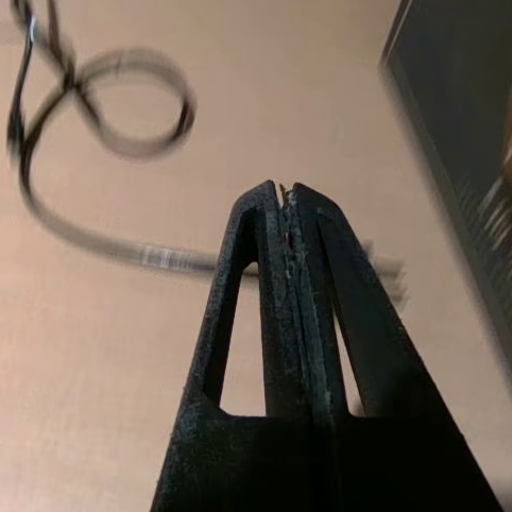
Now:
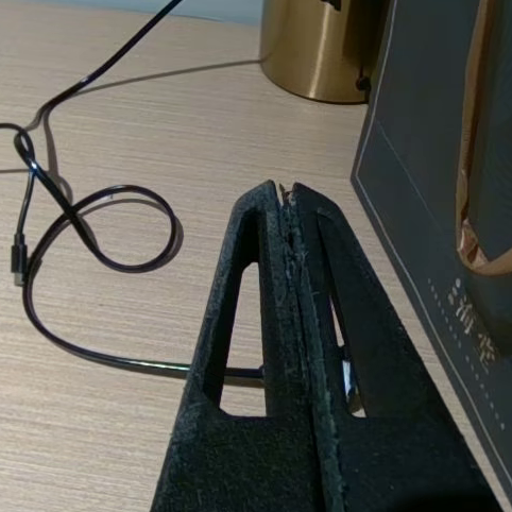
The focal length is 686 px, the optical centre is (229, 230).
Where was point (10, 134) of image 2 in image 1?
out of view
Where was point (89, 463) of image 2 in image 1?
[88, 357]
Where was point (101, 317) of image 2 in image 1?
[104, 199]
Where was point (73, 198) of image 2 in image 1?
[77, 61]
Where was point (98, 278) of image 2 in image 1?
[102, 159]
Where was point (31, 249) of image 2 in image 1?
[29, 120]
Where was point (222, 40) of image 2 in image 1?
out of view
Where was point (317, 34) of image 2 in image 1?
out of view
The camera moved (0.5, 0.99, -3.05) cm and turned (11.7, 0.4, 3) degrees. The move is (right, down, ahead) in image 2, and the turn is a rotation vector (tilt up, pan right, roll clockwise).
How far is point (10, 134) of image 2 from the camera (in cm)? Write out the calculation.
In image 1: out of view, so can't triangulate
Depth ≈ 46.1 cm
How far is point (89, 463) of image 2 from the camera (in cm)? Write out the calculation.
In image 1: (88, 357)
Lens distortion: small
With the camera's turn undone = (88, 357) rotated by (-11.7, -0.4, -3) degrees = (85, 518)
Disparity in y = 518 − 463 = 55 px
Pixels from centre = 518 − 230 = 288 px
Depth = (focal length × move down − pixels from centre × move ahead) / disparity = (686 × 0.99 − 288 × (-3.05)) / 55 = (679.14 − (-878.4)) / 55 = 1557.54 / 55 = 28.3 cm
